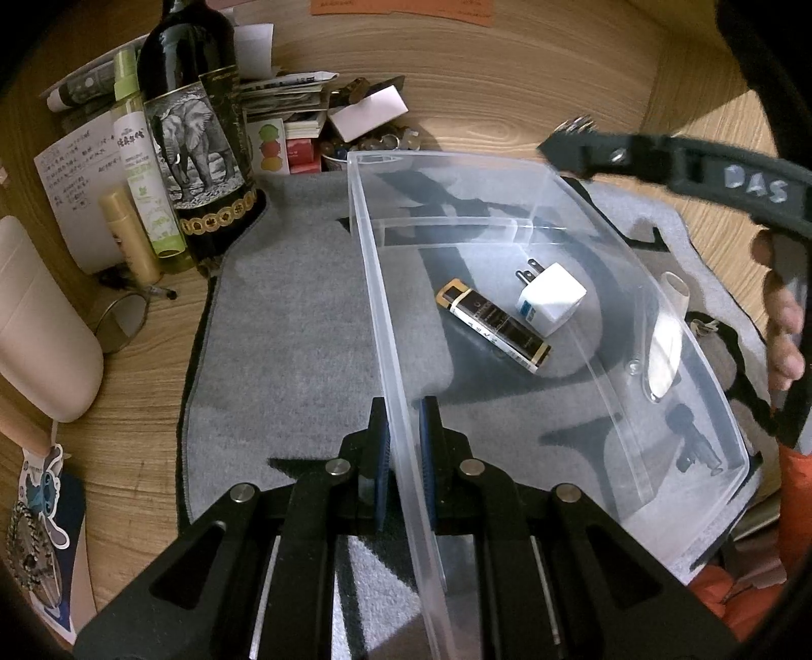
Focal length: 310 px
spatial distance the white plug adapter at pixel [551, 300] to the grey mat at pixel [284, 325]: 17 centimetres
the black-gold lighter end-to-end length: 8 centimetres
